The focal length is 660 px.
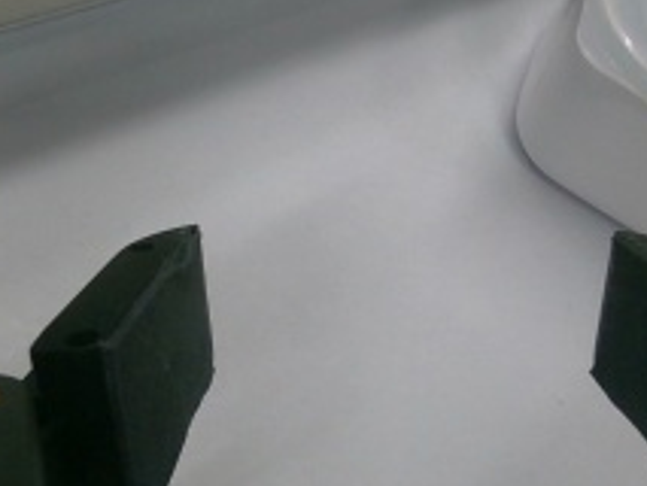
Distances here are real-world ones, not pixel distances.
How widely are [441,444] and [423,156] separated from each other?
10.0 cm

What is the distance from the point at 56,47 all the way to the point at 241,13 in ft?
0.207

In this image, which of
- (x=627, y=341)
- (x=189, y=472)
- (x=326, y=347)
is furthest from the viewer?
(x=326, y=347)

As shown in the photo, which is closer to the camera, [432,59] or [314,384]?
[314,384]

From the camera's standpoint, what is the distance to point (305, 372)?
185 millimetres

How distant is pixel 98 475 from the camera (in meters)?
0.077

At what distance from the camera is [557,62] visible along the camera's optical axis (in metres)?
0.208

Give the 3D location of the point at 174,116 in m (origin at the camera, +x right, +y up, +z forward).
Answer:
(-0.046, 0.039, 0.213)

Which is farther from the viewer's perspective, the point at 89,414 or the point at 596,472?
the point at 596,472

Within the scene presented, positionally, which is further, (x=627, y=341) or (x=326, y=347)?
(x=326, y=347)

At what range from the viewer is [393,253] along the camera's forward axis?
8.29 inches

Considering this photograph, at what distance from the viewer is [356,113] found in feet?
0.765

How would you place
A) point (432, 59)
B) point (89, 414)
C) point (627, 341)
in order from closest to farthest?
point (89, 414)
point (627, 341)
point (432, 59)

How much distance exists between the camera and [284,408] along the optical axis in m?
0.178

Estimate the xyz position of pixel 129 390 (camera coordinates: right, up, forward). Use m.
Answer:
(-0.023, -0.017, 0.077)

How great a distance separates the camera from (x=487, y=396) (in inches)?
7.70

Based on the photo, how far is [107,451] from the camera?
0.248 ft

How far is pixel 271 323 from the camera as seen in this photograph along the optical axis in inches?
7.44

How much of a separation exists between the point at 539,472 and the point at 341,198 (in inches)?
4.10

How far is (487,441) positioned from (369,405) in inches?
1.49

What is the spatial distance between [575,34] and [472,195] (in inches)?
2.42

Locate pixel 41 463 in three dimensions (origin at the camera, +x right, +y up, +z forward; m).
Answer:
(-0.028, -0.022, 0.065)

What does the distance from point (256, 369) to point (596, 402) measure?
0.361ft
